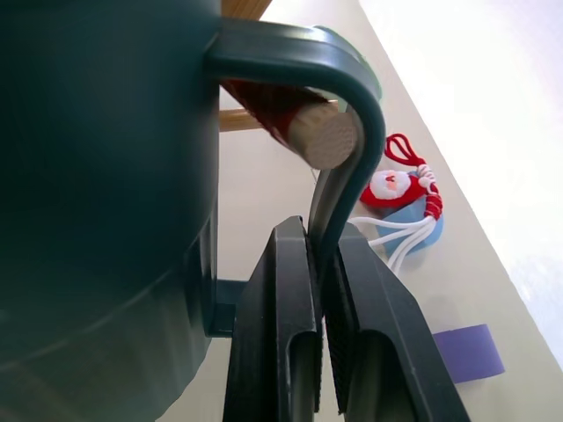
Q1. Is point (197,345) at less than 19 cm from the camera? (yes/no)
A1. Yes

Q2. Work out how far point (260,278) is from the camera's viewpoint. Answer in cm. Tell me briefly.
A2. About 6.8 cm.

Q3. please estimate depth for point (382,286)
Answer in cm. Tell me briefly.
A3. 6.7 cm.

Q4. Estimate the true distance between point (197,345) and point (260,278). Answer in cm. Tell me briefly.
A4. Roughly 4.6 cm in a straight line.

